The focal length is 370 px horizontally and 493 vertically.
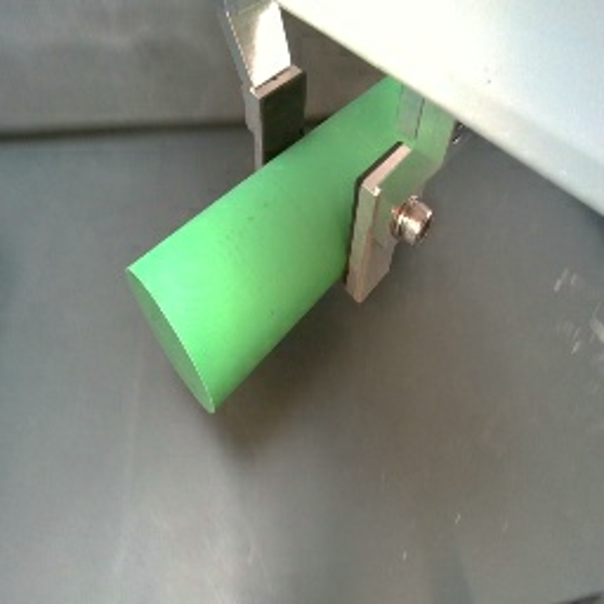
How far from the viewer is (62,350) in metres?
0.16

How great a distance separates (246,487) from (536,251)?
0.17 meters

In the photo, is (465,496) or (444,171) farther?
(444,171)

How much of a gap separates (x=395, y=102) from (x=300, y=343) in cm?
9.2

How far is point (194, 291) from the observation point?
109 mm

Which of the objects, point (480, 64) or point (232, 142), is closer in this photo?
point (480, 64)

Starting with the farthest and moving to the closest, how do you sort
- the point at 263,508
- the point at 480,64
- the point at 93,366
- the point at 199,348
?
the point at 93,366
the point at 263,508
the point at 199,348
the point at 480,64

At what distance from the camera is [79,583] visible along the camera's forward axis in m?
0.12

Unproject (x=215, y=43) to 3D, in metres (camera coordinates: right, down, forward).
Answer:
(-0.047, -0.117, 0.220)

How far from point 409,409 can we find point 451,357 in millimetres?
29

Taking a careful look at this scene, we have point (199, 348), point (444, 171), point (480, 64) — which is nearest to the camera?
point (480, 64)

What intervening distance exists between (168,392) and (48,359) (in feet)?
0.18

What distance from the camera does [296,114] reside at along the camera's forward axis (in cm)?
15.5

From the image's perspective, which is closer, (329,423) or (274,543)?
(274,543)

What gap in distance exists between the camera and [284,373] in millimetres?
154

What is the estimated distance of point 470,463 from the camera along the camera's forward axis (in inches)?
5.44

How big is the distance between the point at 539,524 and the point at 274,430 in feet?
0.32

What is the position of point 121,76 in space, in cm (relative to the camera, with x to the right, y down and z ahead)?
(-10.3, -10.2, 21.7)

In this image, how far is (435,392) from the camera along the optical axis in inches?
5.99

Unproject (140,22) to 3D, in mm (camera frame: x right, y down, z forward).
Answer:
(-90, -124, 214)

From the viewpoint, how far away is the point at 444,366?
0.518ft

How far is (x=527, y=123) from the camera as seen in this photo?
6.1cm

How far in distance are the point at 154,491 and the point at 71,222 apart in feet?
0.40
